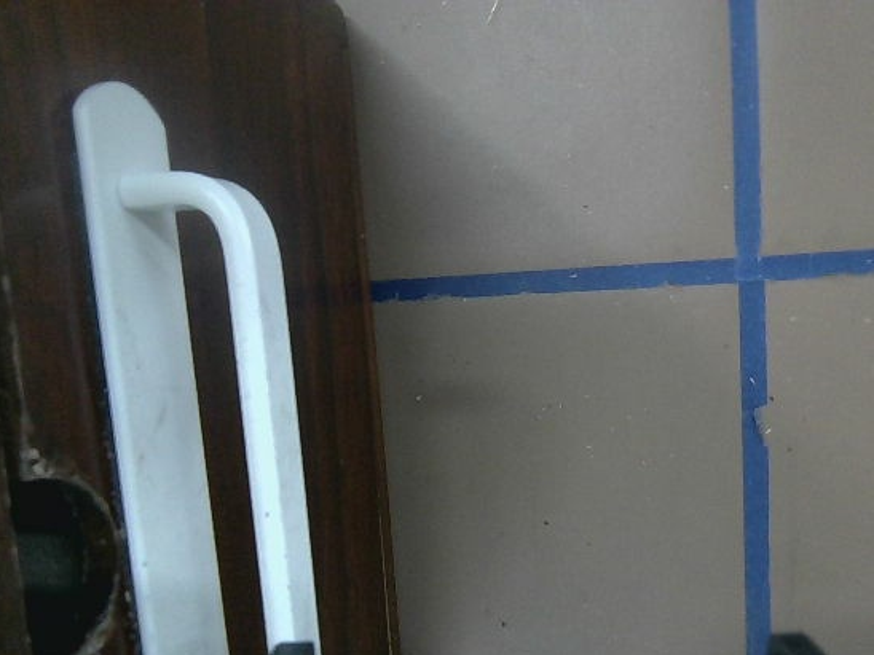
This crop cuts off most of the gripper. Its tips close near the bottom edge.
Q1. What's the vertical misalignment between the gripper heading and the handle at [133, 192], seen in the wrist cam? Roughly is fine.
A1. Up by 99 mm.

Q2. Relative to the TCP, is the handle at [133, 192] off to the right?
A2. No.

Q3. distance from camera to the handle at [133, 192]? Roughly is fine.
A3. 161 mm.

